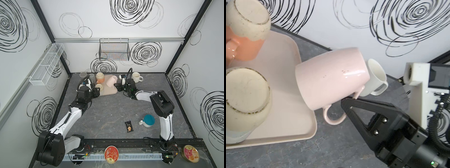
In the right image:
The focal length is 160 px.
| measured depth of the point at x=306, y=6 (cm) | 47.2 |
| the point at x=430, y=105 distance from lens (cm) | 26.3 |
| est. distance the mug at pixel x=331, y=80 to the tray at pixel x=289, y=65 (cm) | 20.1 |
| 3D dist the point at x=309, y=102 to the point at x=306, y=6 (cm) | 33.3 |
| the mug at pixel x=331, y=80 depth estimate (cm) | 24.2 |
